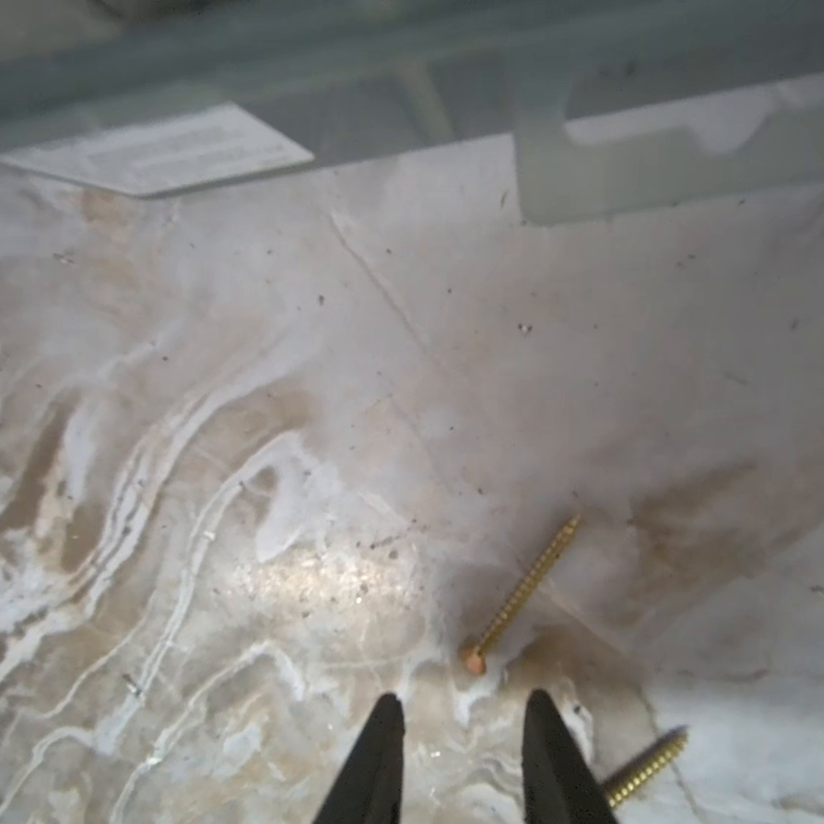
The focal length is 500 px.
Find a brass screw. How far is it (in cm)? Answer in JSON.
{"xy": [472, 653], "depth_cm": 11.2}
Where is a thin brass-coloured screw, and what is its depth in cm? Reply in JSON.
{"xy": [624, 782], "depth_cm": 11.3}
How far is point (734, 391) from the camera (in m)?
0.093
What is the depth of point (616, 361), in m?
0.095
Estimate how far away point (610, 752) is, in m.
0.113
